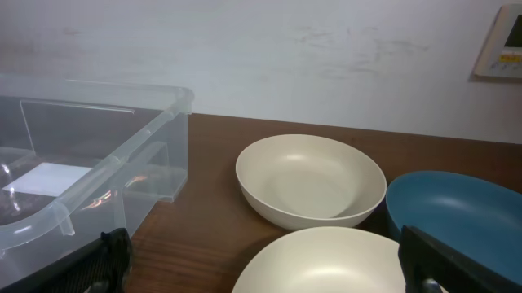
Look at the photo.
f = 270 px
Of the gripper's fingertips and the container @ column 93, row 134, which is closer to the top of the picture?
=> The container @ column 93, row 134 is closer to the top edge than the gripper's fingertips.
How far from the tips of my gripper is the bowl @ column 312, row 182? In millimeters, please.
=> 329 mm.
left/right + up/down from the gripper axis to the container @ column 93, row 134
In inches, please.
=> You'd move 10.3 in left and 3.3 in down.
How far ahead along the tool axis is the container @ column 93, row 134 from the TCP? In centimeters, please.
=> Something like 30.9 cm.
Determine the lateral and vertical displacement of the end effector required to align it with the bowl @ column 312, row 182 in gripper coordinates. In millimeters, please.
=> You'd move 82 mm right and 153 mm down.
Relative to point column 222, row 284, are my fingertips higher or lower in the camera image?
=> The fingertips are higher in the camera image.
